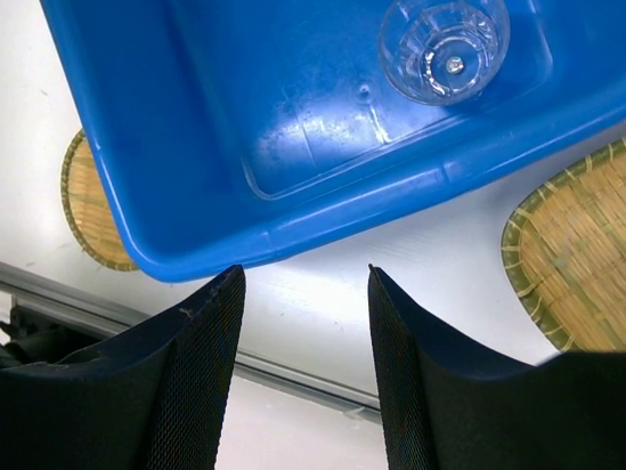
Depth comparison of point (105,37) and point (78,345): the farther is point (78,345).
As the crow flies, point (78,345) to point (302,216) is 456 millimeters.
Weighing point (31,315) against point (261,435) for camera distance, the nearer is point (261,435).
